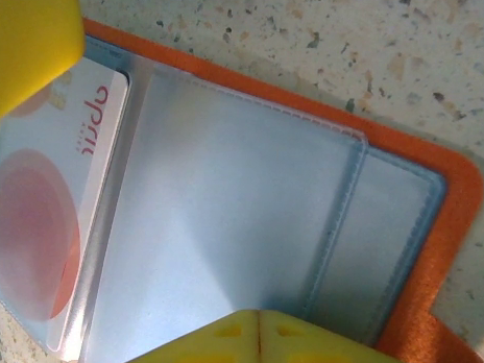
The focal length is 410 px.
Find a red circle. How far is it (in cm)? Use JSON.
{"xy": [46, 197], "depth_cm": 12.4}
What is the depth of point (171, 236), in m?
0.104
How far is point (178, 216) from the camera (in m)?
0.103
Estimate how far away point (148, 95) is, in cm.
10.7
